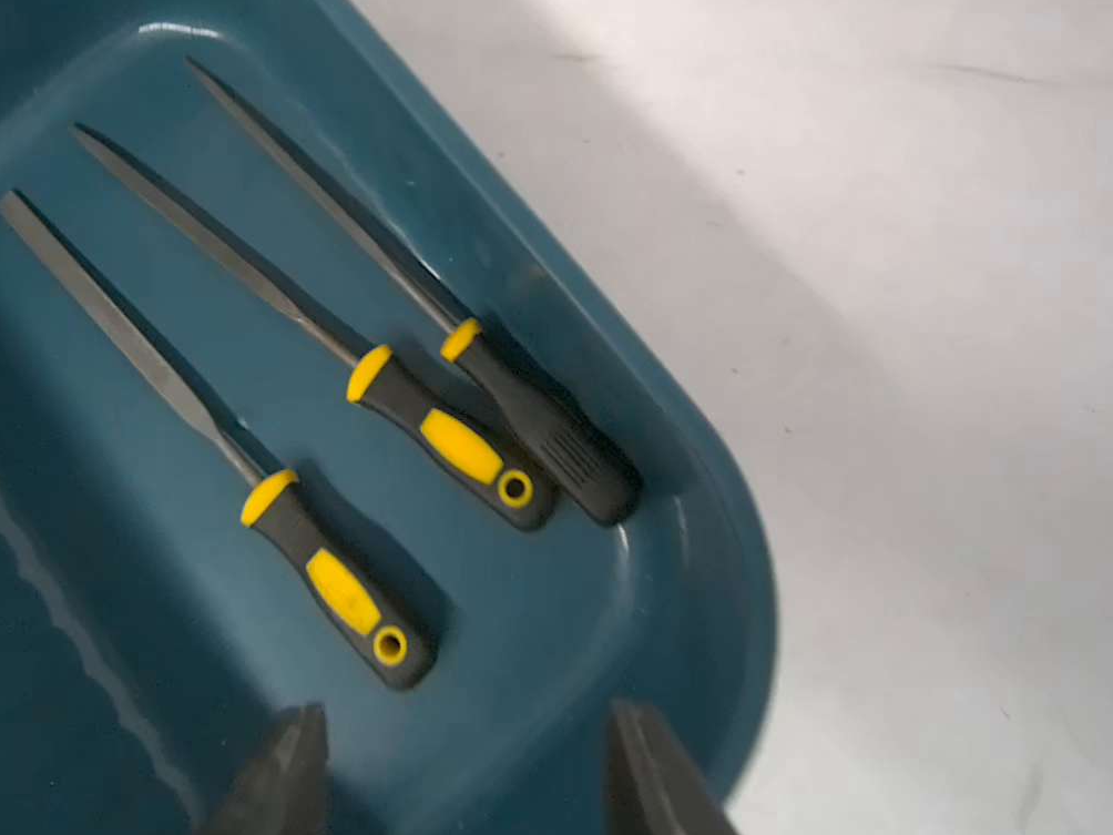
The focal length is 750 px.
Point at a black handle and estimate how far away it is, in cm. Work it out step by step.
Position in the image: (555, 431)
Edge pixels: (454, 332), (632, 510)
Apparent size = sqrt((632 - 454)^2 + (510 - 332)^2) = 252 px
Real size: about 6.0 cm
Distance = focal length * real size / apparent size = 750 * 6.0 / 252 = 17.9 cm
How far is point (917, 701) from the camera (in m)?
0.183
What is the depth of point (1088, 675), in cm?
18.1
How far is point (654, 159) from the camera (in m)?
0.211
